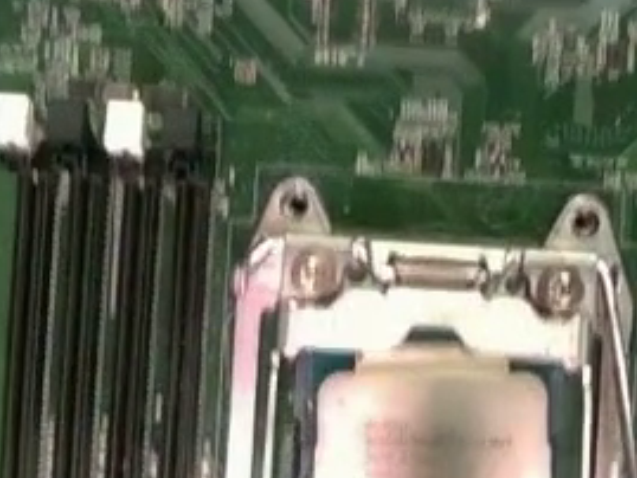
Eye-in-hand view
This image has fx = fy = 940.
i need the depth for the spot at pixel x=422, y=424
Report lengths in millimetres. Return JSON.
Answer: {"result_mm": 175}
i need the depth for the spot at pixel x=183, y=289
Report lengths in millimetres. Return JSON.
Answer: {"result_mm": 183}
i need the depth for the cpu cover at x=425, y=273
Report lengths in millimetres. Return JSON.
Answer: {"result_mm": 176}
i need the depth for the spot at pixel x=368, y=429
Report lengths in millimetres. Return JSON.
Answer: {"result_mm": 175}
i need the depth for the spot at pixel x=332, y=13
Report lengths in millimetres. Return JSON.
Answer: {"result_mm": 180}
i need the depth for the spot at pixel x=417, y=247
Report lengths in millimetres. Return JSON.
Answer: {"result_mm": 176}
